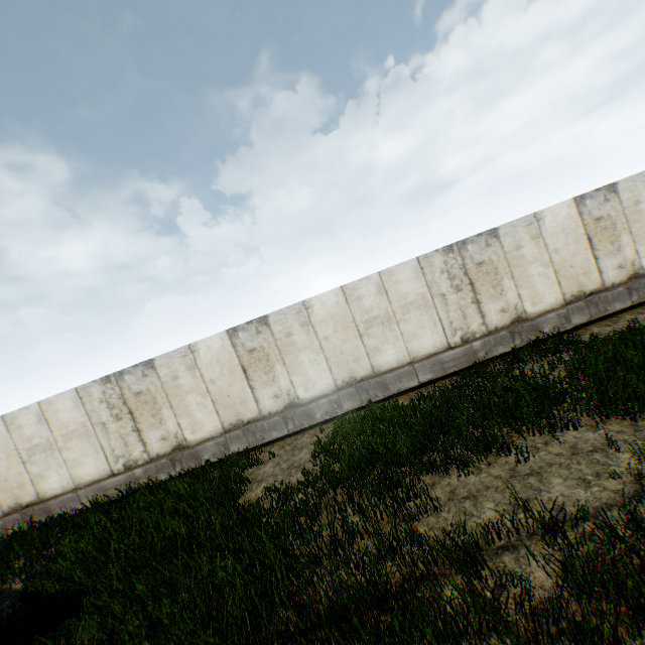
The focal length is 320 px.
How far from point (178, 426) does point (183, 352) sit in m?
2.30

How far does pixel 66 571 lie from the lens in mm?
5898

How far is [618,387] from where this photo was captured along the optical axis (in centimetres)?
571

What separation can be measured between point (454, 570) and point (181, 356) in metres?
8.51

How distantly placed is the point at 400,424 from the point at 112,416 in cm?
857

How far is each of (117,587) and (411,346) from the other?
8.41 m

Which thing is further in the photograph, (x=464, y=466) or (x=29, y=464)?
(x=29, y=464)

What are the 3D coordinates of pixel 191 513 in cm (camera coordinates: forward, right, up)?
(651, -264, -386)

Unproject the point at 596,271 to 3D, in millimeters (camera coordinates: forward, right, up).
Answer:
(9656, 8193, 1524)

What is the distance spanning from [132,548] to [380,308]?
811 cm

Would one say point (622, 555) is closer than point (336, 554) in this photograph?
Yes

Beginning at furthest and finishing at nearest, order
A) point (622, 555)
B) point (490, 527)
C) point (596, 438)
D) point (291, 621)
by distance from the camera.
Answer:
point (596, 438)
point (490, 527)
point (291, 621)
point (622, 555)

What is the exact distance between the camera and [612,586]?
9.86 feet

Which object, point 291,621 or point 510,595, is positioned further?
point 291,621

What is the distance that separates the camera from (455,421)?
22.0ft

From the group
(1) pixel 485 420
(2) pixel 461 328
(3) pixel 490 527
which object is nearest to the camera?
(3) pixel 490 527

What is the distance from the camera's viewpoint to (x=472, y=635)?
312 centimetres

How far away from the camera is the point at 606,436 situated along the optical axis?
466 cm

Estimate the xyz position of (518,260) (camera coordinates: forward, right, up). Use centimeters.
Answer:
(962, 585, 185)

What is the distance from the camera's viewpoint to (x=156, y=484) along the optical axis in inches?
352

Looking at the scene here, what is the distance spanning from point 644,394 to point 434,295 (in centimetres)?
509

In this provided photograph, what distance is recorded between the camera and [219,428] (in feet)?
32.4

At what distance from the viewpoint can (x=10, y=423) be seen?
32.3 ft
